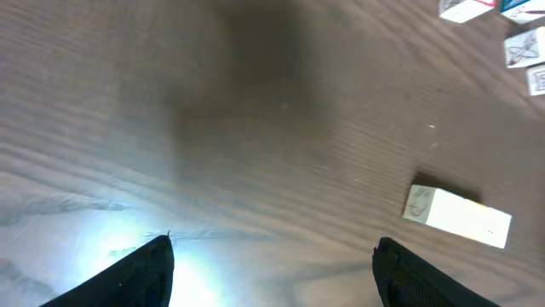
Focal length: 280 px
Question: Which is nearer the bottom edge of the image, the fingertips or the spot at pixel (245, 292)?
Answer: The spot at pixel (245, 292)

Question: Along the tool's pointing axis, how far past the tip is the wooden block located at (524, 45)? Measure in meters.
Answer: About 0.216 meters

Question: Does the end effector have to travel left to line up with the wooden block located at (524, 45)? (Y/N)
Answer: N

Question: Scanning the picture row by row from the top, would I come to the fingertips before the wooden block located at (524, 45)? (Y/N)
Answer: N

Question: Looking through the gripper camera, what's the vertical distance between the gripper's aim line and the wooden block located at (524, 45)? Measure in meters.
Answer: Up by 0.049 meters

